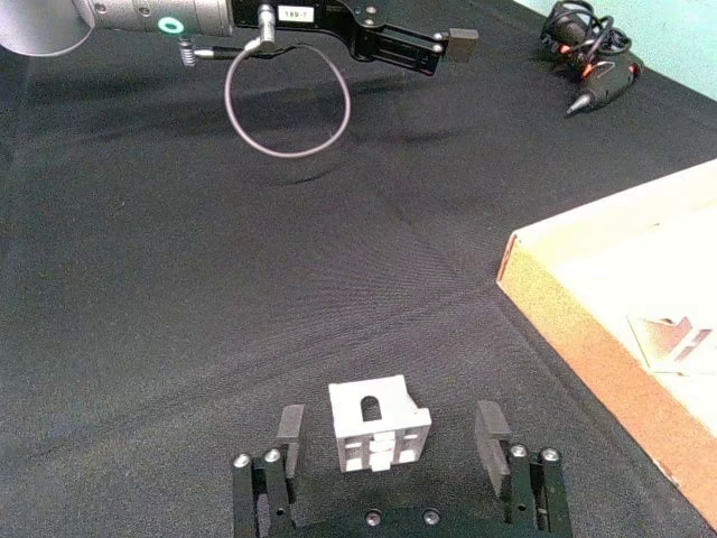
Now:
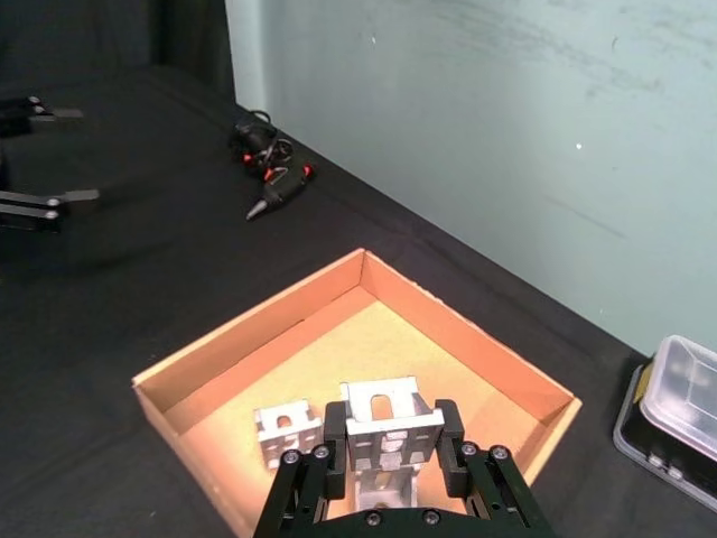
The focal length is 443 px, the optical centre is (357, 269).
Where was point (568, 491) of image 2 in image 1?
out of view
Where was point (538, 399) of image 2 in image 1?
out of view
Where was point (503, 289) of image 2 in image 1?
out of view
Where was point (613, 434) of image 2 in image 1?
out of view
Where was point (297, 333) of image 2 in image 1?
[649, 236]
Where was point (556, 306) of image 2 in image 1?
out of view
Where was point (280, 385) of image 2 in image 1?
[640, 285]
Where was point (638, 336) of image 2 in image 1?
out of view
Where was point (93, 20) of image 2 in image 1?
out of view
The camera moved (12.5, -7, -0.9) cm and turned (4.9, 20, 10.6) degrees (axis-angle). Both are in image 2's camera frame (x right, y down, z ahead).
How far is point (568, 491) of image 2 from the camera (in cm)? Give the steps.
Match in image 1: out of view, so can't triangulate
Estimated depth ≈ 28.3 cm
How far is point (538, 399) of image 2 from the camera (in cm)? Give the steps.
Match in image 1: out of view, so can't triangulate
Estimated depth ≈ 31.3 cm
